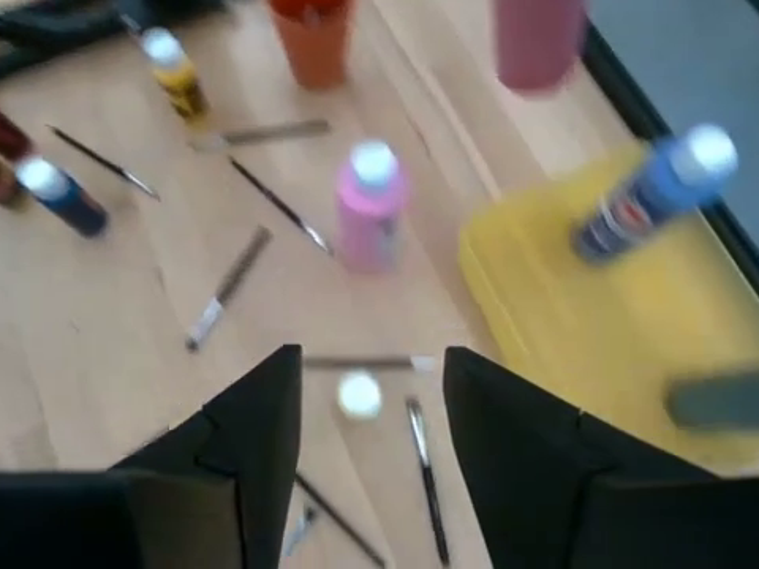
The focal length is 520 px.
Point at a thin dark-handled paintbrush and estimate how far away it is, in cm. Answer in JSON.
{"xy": [261, 237], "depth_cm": 49.1}
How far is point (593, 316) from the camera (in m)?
0.457
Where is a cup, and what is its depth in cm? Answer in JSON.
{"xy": [313, 70], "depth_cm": 49.7}
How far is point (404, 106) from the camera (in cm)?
52.5
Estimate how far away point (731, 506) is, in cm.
4.0
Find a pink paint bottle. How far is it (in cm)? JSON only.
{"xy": [373, 182], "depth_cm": 32.8}
